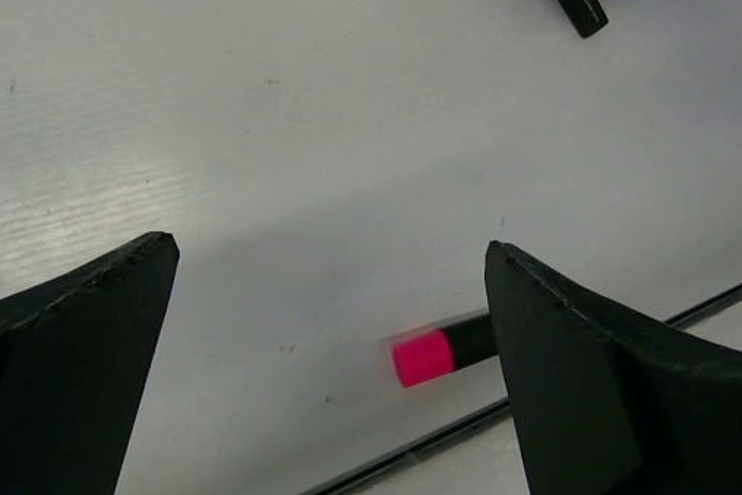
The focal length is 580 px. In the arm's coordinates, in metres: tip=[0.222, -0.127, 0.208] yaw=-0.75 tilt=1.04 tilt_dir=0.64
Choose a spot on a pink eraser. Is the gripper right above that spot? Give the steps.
Pink eraser: pixel (423, 359)
Spot straight below the gripper: (242, 255)
Error right in the image: about 0.109 m
Error up in the image: about -0.061 m
Image right, in the arm's axes = (cos(yaw), sin(yaw)) = (cos(-0.75), sin(-0.75)) = (0.732, -0.682)
Image up, in the arm's axes = (-sin(yaw), cos(yaw)) = (0.682, 0.732)
Move = error right * image right + error up * image up = 0.109 * (0.732, -0.682) + (-0.061) * (0.682, 0.732) = (0.038, -0.119) m
Goal = tip + move = (0.222, -0.127) + (0.038, -0.119) = (0.260, -0.246) m
Length of the move = sqrt(0.038^2 + (-0.119)^2) = 0.125 m
Lined up (within 0.02 m)? 0.125 >= 0.02, so no
